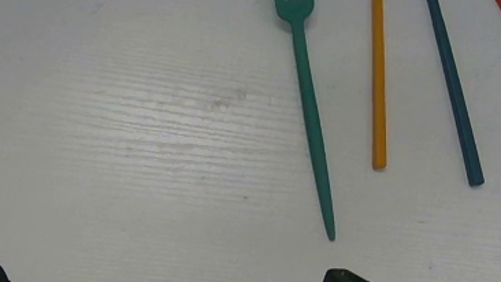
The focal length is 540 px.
### With a gradient filter shading the lower part of the frame, which of the teal fork located at (305,86) or the chopsticks located at (378,18) receives heavier shading?
The teal fork.

### Which direction, left or right, do you sweep the teal fork located at (305,86) to get it closer to the gripper, as the camera sees it?
Left.

### If pixel rows were numbered from the bottom of the photo upward, which of the teal fork located at (305,86) or the chopsticks located at (378,18) would sit on a lower-numbered row?
The teal fork.

### What sign is the chopsticks located at (378,18)'s horizontal offset from centre if rightward counts as positive, positive or negative?
Positive.

